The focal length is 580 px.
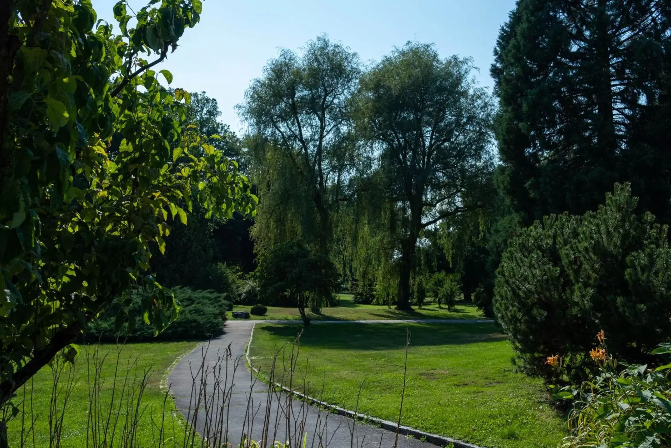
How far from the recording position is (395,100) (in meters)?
28.8

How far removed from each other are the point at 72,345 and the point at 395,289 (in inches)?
1064

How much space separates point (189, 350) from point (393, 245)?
1425 centimetres

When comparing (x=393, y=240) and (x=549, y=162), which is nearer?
(x=549, y=162)

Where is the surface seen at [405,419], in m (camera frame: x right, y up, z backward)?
(0.99, -2.75, -8.20)

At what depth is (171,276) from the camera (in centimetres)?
3247

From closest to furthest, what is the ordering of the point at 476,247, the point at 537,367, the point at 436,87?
the point at 537,367
the point at 436,87
the point at 476,247

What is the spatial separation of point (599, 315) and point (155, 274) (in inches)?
244

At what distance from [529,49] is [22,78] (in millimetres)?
17400

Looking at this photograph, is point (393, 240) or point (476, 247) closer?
point (393, 240)

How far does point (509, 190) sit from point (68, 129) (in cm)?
1699

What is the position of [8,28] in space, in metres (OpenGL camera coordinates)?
(-1.26, 0.75, -2.24)

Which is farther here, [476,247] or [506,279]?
[476,247]

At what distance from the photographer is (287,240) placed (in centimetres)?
2583

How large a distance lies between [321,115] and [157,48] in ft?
88.5

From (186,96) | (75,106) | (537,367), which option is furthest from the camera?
(537,367)

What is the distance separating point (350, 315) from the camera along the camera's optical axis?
31.4 m

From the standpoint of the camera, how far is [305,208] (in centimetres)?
2755

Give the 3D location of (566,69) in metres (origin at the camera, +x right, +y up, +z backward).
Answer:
(6.70, 4.48, -16.86)

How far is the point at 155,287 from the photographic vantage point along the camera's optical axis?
3.32 metres

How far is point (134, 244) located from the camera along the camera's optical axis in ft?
9.78

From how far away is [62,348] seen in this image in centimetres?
326

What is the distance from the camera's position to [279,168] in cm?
2814
